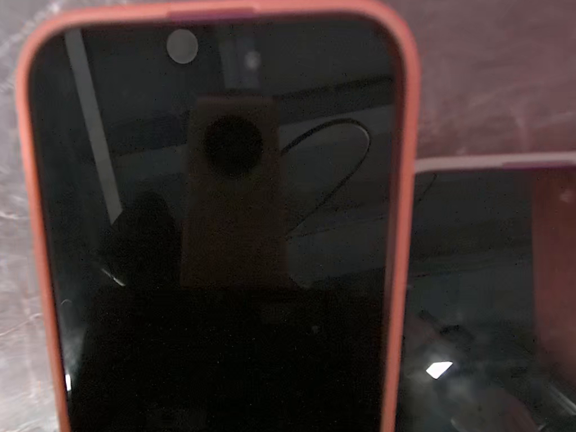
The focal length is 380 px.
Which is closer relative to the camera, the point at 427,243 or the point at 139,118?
the point at 139,118

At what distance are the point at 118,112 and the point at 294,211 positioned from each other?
41 mm

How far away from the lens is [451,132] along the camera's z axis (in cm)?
11.6

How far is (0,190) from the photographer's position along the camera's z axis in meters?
0.114

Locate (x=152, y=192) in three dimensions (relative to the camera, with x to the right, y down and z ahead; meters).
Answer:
(-0.029, -0.005, 0.077)

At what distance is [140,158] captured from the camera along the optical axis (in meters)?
0.076

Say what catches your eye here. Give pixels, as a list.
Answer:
- slim rectangular salmon-cased smartphone (222,292)

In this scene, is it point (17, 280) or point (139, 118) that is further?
point (17, 280)

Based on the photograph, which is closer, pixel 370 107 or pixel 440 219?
pixel 370 107

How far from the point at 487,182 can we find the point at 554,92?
0.028m

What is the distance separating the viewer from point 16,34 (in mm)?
110

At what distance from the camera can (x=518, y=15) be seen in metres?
0.114

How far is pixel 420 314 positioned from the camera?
0.115 meters

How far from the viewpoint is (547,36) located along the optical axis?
0.378ft

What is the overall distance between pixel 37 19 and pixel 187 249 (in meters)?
0.091

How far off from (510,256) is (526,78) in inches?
1.73

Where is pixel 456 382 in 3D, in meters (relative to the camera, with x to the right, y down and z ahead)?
(0.047, 0.045, 0.117)

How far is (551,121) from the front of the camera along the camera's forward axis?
11.6 centimetres
